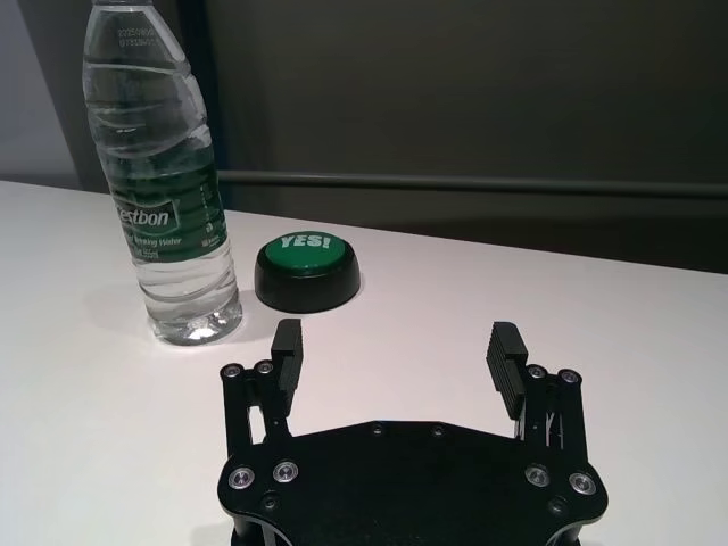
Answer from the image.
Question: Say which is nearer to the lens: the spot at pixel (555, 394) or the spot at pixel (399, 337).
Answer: spot at pixel (555, 394)

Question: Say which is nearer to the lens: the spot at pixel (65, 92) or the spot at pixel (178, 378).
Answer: spot at pixel (178, 378)

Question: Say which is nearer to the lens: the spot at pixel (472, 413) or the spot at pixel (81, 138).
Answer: spot at pixel (472, 413)

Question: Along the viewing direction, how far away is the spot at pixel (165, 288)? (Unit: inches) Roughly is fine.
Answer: 11

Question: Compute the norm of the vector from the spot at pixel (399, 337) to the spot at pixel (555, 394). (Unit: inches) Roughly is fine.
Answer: 7

